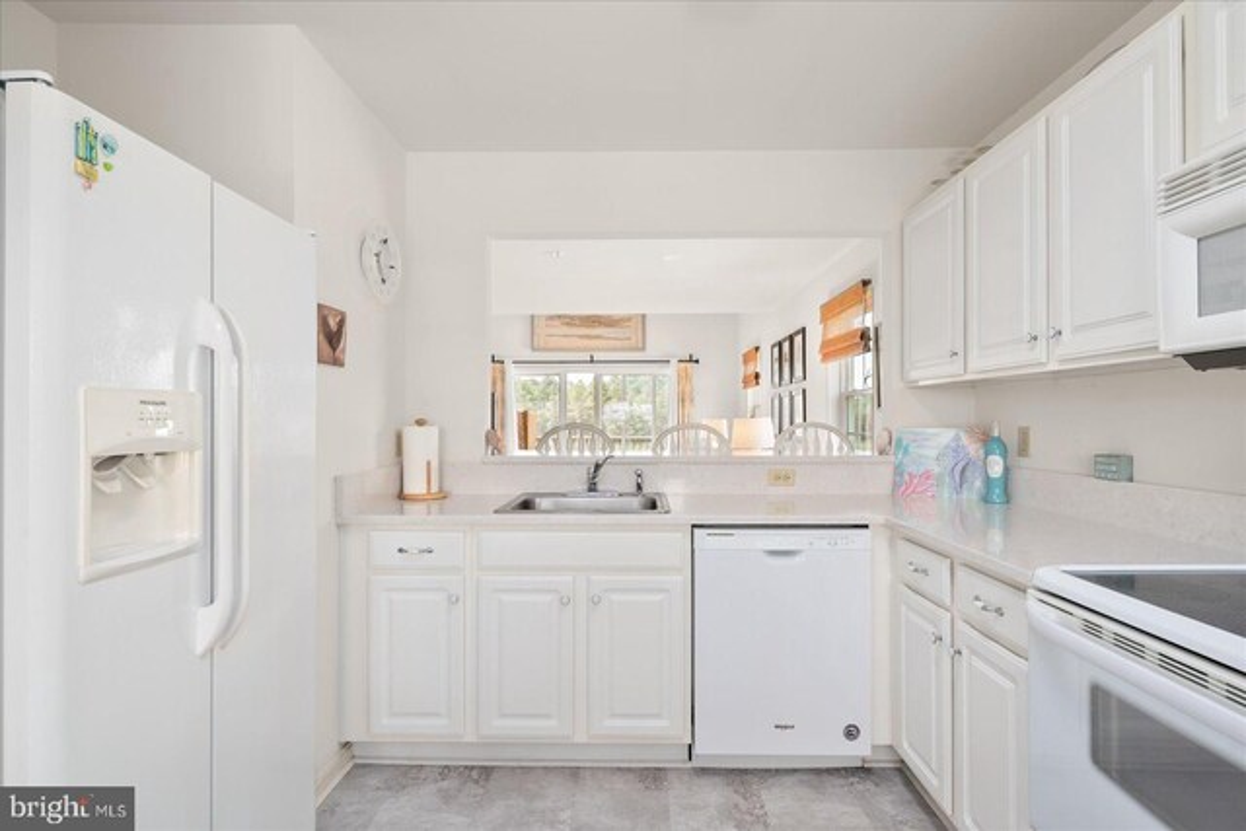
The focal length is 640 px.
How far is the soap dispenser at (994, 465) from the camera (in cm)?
232.2
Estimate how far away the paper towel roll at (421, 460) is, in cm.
253.3
